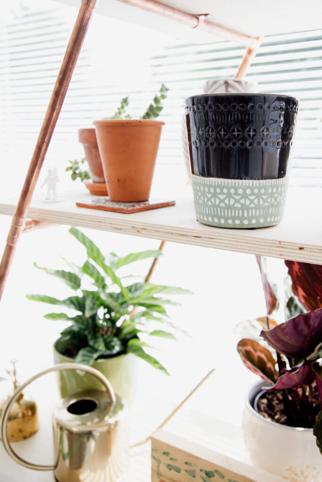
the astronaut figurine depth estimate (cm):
84.7
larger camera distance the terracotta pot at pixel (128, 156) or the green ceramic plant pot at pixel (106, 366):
green ceramic plant pot
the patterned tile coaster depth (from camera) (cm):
74.6
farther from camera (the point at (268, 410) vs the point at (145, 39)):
point at (145, 39)
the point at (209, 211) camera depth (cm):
64.1
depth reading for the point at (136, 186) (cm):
76.6
